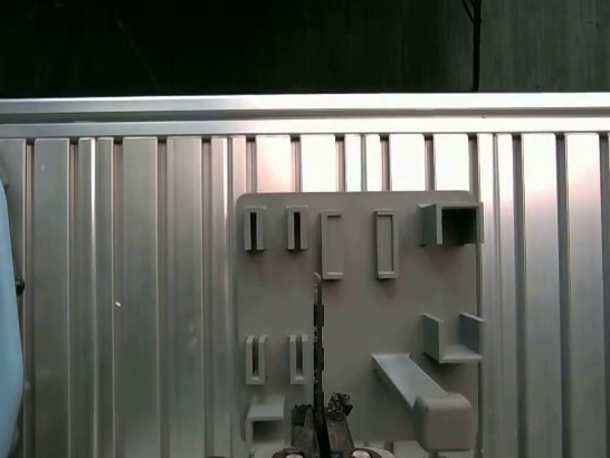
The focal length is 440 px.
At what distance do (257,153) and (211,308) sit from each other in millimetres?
142

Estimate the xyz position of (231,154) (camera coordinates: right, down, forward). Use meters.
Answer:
(-0.065, -0.065, 0.391)

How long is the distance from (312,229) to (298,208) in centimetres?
2.9

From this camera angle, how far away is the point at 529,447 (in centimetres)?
39.0

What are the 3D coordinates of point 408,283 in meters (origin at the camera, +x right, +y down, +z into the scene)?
(0.089, 0.047, 0.385)

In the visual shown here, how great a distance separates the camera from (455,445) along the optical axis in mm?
245

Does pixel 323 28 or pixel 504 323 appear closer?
pixel 504 323

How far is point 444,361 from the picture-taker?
345 millimetres

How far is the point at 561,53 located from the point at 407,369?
1270 millimetres

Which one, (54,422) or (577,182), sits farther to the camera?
(577,182)

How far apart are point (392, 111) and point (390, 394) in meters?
0.249

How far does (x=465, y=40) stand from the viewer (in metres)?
1.237

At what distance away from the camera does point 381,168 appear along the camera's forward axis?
39.7 cm

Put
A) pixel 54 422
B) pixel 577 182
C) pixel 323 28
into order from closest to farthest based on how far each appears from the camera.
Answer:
pixel 54 422
pixel 577 182
pixel 323 28

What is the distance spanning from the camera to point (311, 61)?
121.5 centimetres

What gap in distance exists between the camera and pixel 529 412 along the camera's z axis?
0.391m

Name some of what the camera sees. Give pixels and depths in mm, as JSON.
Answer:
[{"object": "grey plastic fixture plate", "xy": [380, 313], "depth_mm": 383}, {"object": "ribbed aluminium desk", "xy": [135, 302], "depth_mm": 382}]

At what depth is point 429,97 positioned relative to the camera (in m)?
0.399
